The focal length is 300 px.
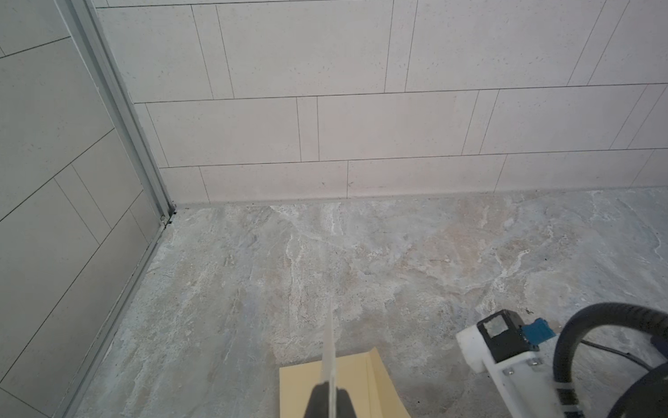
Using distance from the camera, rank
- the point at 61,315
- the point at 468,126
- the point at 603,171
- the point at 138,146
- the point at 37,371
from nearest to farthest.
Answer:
the point at 37,371 < the point at 61,315 < the point at 138,146 < the point at 468,126 < the point at 603,171

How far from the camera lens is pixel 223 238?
21.57 inches

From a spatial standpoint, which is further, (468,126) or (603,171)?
(603,171)

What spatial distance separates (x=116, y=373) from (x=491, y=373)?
0.426 metres

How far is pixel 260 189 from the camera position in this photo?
0.654 meters

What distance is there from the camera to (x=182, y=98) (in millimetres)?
541

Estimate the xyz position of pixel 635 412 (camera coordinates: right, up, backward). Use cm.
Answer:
(13.0, -8.2, -12.7)

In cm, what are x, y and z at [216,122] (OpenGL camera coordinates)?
(-22.3, 15.0, -56.7)

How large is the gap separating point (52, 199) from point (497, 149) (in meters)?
0.768

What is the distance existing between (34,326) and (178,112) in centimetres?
37.2

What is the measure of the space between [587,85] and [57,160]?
0.877 meters

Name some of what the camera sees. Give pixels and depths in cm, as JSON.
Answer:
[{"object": "letter", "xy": [355, 381], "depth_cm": 34.4}]

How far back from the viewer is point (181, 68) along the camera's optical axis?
0.513 meters

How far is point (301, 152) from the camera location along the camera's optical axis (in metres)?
0.614

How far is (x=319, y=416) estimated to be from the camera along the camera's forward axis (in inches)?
2.93

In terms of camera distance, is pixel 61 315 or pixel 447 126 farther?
pixel 447 126

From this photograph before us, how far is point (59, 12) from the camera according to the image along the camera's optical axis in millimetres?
432

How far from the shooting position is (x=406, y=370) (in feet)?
1.202
